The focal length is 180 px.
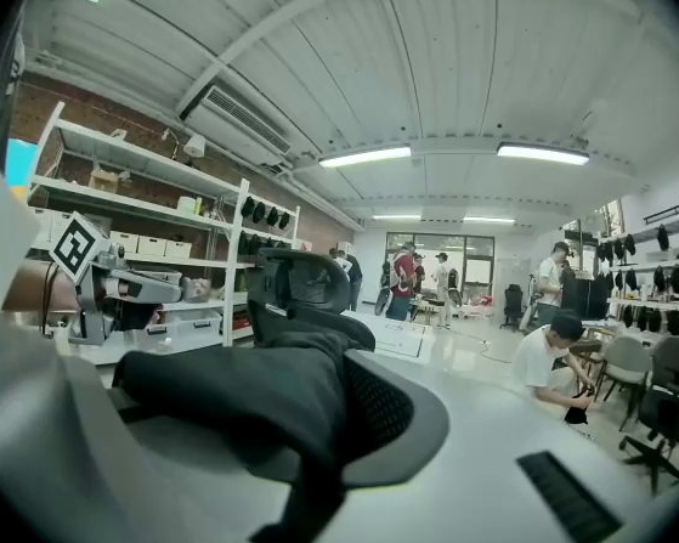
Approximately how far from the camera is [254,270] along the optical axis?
2.112 meters

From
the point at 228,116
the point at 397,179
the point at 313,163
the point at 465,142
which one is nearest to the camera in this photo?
the point at 228,116

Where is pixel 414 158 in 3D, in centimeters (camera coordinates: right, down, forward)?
(116.7, -175.0, 243.8)

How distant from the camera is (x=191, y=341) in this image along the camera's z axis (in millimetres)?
1484

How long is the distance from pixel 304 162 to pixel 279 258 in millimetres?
2985

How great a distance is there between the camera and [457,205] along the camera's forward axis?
11.485 ft

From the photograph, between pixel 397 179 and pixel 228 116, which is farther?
pixel 397 179

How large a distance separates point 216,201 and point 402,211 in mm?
4242

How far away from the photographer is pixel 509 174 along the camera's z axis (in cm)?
211.9

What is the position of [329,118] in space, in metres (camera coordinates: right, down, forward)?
(-0.133, -1.878, 1.849)

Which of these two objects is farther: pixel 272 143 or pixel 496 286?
pixel 496 286

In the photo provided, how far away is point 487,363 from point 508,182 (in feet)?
10.121

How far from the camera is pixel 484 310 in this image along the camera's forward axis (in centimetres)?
448.3

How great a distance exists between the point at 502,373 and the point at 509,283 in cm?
370.8

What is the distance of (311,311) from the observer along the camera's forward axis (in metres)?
0.472

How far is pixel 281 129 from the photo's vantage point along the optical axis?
2083 mm

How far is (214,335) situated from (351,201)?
4160 mm

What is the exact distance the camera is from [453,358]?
7.740ft

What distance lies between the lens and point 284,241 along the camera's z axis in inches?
102.39

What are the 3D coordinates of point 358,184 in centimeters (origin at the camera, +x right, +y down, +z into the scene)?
(41.0, -186.8, 366.8)

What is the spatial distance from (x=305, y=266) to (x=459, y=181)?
370.6 centimetres

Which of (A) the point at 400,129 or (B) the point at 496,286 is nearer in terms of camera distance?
(A) the point at 400,129

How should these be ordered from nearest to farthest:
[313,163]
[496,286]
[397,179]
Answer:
[313,163]
[397,179]
[496,286]
